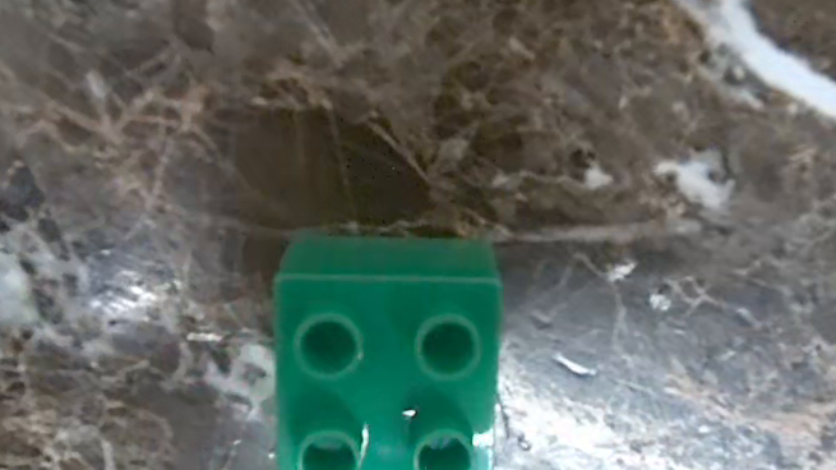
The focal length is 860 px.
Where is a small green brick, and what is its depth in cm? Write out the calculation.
Position in the image: (384, 305)
Edges: (278, 462), (490, 462)
Apparent size = 490 - 278 = 212 px
Physical size: about 2.9 cm
Distance from the camera = focal length * physical size / apparent size = 860 * 2.9 / 212 = 11.8 cm
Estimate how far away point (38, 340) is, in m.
0.13
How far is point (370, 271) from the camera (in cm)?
11.6
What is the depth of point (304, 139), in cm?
12.9
